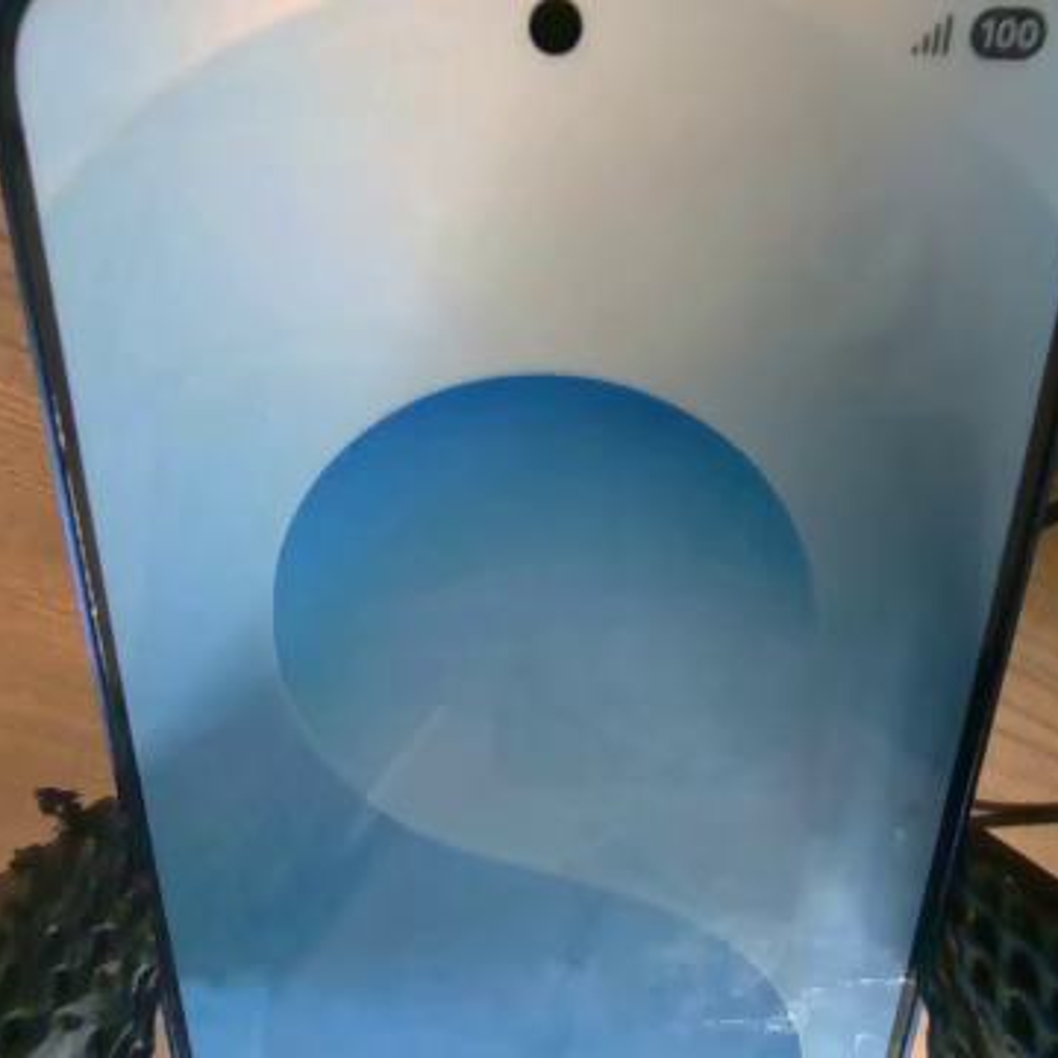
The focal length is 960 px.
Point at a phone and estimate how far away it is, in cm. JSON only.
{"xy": [559, 298], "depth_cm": 6.5}
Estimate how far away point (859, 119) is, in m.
0.060
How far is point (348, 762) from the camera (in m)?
0.080
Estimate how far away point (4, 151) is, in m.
0.064
